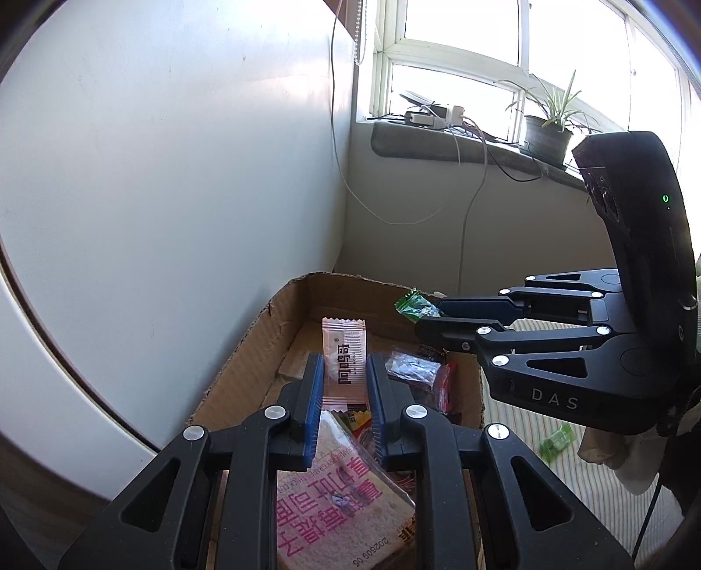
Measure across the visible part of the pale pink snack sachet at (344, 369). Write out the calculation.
Actual span ≈ 4.5 cm
Endpoints: (344, 318), (345, 410)
Apparent span = sqrt((345 - 344)^2 + (410 - 318)^2) = 92 px
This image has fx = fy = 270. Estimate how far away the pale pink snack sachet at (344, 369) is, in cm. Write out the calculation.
Depth = focal length * actual span / apparent span = 270 * 4.5 / 92 = 13.2 cm
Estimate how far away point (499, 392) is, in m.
0.085
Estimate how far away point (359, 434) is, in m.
0.176
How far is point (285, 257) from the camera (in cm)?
29.4
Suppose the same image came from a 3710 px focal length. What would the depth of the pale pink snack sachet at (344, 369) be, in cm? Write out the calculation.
Depth = focal length * actual span / apparent span = 3710 * 4.5 / 92 = 181.5 cm
